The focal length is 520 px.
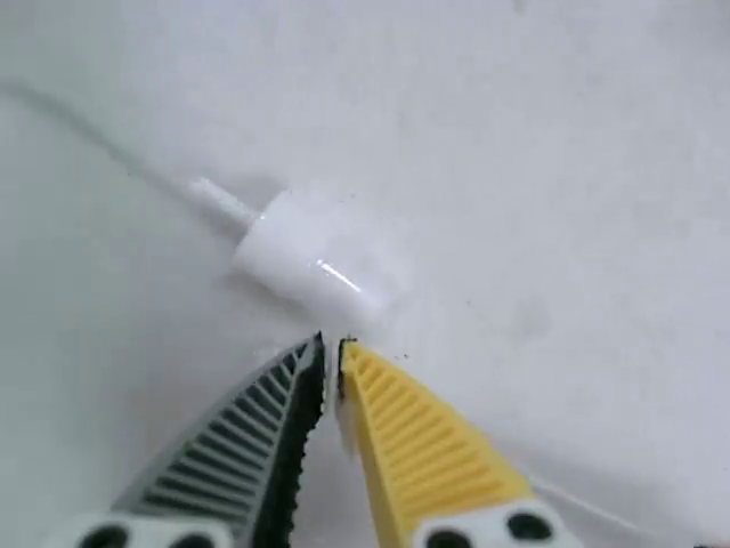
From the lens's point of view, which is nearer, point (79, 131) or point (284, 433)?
point (284, 433)

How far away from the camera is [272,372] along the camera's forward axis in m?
0.112

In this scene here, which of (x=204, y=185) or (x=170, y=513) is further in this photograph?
(x=204, y=185)

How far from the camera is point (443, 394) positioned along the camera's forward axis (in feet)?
0.475

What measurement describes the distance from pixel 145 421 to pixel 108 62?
103 millimetres

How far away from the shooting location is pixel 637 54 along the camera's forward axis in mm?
113

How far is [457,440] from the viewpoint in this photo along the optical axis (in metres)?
0.096

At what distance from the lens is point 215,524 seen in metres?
0.076

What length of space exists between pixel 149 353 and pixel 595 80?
0.448 feet

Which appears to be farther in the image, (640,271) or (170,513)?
(640,271)

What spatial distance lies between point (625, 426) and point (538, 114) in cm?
8.8

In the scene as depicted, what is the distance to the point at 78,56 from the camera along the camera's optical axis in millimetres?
128

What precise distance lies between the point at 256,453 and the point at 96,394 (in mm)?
93

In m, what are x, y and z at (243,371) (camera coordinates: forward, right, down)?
(0.151, -0.032, 0.030)

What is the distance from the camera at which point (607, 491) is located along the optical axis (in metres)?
0.149

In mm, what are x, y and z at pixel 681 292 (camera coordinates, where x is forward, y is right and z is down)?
(129, 81, 6)

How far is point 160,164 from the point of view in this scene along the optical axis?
0.134 m

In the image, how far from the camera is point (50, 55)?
129 mm

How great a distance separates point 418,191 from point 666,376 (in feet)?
0.268

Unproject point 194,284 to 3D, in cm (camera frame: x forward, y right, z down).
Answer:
(14.4, -4.4, 0.4)

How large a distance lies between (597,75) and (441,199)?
4.3 centimetres
